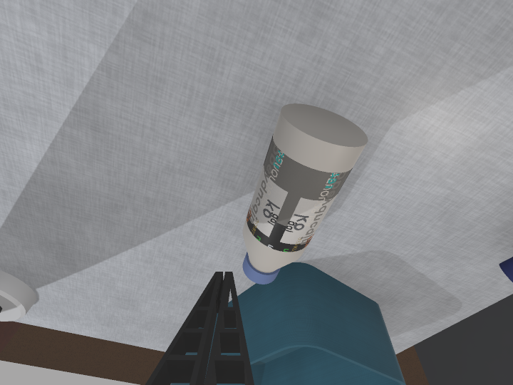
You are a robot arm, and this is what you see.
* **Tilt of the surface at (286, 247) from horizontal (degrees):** 7 deg
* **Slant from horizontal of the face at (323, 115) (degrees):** 90 deg
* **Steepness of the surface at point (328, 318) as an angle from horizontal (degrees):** 90 deg
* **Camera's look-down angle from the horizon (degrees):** 52 deg
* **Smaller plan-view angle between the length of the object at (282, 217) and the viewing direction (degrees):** 11 deg
